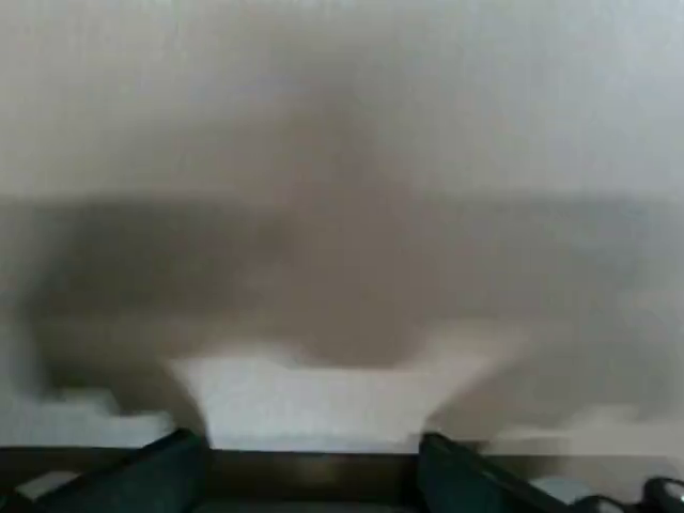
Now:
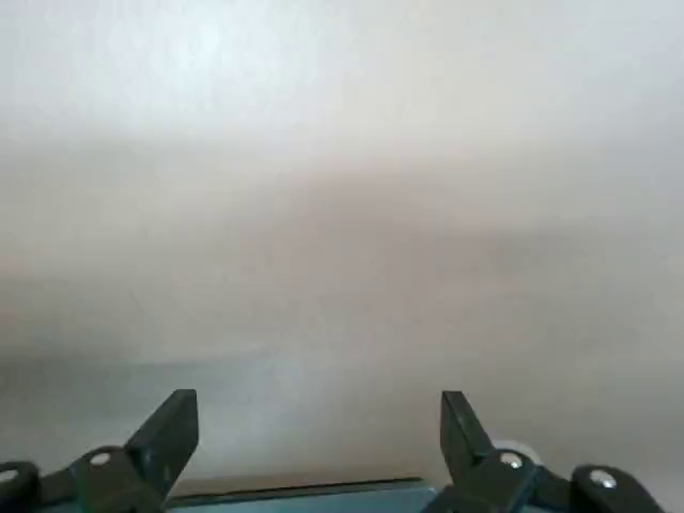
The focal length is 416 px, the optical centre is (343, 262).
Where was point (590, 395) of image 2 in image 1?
out of view
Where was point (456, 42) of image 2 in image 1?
out of view
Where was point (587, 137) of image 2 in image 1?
out of view
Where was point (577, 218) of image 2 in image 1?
out of view
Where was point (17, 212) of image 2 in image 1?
out of view
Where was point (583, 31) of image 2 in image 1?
out of view
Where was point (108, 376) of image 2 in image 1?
out of view
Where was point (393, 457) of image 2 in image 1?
out of view
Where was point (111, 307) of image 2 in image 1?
out of view
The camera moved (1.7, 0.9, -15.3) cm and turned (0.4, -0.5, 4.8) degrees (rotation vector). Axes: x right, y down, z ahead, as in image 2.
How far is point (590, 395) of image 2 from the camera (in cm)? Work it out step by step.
In image 1: out of view, so can't triangulate
Depth by eye ≈ 27.9 cm
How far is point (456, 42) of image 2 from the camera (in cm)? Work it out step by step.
In image 1: out of view, so can't triangulate
Depth by eye ≈ 21.3 cm
